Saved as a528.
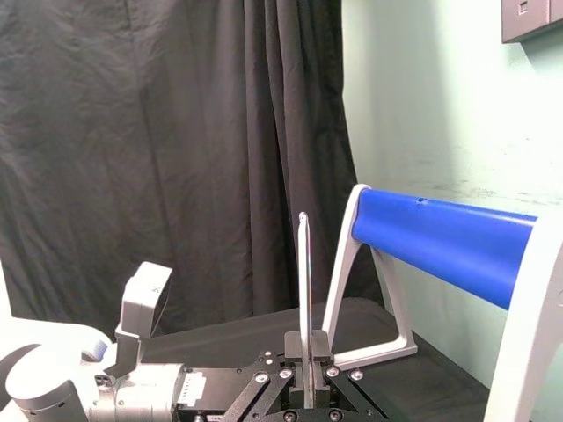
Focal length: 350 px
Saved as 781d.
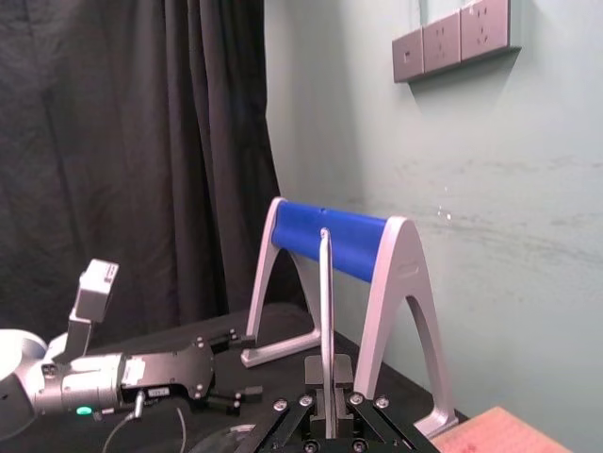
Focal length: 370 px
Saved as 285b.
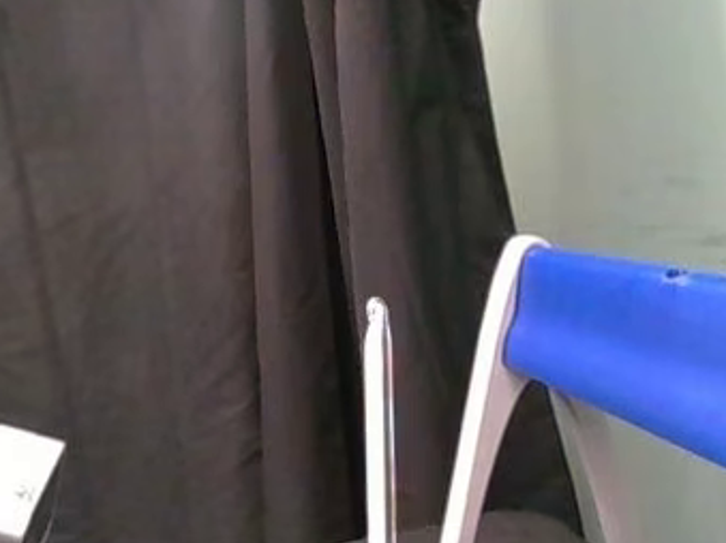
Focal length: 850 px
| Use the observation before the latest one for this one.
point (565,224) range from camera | 0.581 m |
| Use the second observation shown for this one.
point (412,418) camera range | 0.481 m |
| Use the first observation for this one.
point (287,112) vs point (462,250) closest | Point (462,250) |
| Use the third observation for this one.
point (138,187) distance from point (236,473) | 0.413 m |
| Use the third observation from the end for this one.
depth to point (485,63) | 0.703 m |
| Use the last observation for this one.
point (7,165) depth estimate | 1.172 m |
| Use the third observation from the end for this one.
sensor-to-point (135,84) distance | 1.142 m |
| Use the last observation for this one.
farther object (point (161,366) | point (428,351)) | Point (161,366) |
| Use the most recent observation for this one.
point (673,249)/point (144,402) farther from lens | Point (144,402) |
